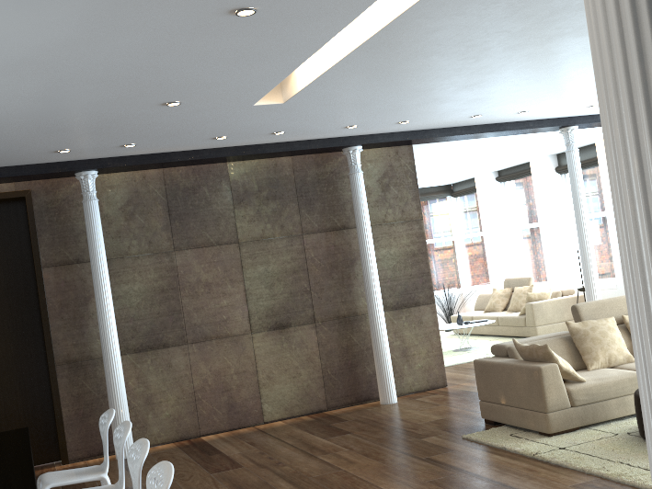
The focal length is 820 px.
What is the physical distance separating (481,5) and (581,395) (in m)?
3.41

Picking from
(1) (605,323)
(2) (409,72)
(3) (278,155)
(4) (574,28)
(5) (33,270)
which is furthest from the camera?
(3) (278,155)

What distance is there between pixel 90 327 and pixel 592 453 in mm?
4953

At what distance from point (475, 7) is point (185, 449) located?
5.24 metres

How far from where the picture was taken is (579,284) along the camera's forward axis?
567 inches

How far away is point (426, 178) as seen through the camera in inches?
621

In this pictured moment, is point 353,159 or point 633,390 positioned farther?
point 353,159

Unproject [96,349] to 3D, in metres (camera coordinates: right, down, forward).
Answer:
(-2.37, 1.08, 8.26)

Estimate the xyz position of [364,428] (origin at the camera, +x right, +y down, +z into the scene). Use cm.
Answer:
(37, 179, 792)

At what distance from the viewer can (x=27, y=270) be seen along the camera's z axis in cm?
830

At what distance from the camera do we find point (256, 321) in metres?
8.91

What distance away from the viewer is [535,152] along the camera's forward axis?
13.8m

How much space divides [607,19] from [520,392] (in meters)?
6.05

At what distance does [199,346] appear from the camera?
8.65 metres

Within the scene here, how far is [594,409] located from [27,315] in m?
5.51

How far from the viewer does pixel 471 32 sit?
541cm

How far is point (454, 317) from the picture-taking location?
15.1 meters

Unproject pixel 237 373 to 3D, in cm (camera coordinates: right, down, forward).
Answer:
(-96, 140, 879)

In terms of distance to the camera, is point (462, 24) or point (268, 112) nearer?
point (462, 24)

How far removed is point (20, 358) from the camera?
820 centimetres

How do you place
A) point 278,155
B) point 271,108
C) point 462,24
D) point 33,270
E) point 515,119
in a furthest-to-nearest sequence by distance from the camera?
point 515,119 → point 278,155 → point 33,270 → point 271,108 → point 462,24

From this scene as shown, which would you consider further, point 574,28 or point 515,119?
point 515,119

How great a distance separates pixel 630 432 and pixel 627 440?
247 millimetres
